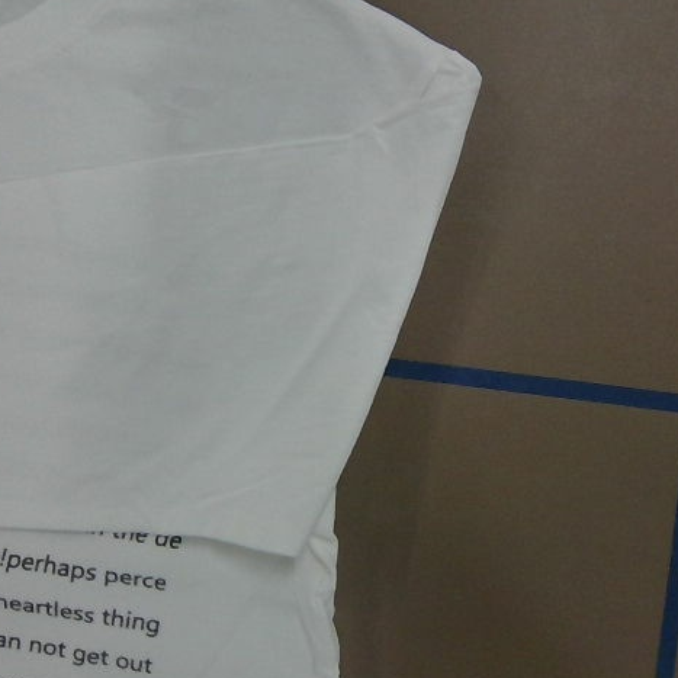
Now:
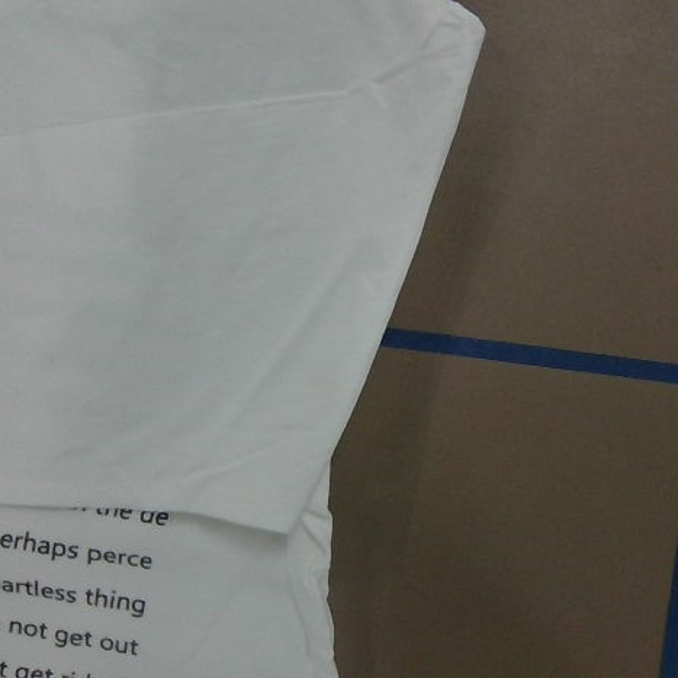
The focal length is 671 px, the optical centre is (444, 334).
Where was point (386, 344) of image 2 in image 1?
[389, 375]
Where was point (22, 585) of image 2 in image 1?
[42, 606]
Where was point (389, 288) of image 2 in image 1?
[392, 322]
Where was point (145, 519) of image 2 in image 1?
[160, 542]
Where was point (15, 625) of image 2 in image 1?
[35, 644]
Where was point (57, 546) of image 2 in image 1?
[76, 569]
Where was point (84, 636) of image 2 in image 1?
[101, 655]
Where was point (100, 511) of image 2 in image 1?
[117, 535]
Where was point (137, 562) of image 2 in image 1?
[151, 584]
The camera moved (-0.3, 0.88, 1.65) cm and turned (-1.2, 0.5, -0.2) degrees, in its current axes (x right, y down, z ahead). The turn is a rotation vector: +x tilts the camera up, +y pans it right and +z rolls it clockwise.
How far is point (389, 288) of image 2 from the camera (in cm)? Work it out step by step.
Match in image 1: (392, 322)
Lens distortion: small
With the camera's turn undone = (392, 322) rotated by (1.2, -0.5, 0.2) degrees = (386, 308)
Parallax in y = 308 − 288 = 20 px
Pixels from centre = 308 − 334 = -26 px
Depth = (focal length × move down − pixels from centre × move ahead) ÷ parallax = (671 × 0.88 − (-26) × 1.65) ÷ 20 = (590.48 − (-42.9)) ÷ 20 = 633.38 ÷ 20 = 31.7 cm
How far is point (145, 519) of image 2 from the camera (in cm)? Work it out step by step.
Match in image 1: (160, 542)
Lens distortion: small
With the camera's turn undone = (160, 542) rotated by (1.2, -0.5, 0.2) degrees = (154, 526)
Parallax in x = 154 − 145 = 9 px, too small to triangulate
Estimated depth ≈ 32.3 cm
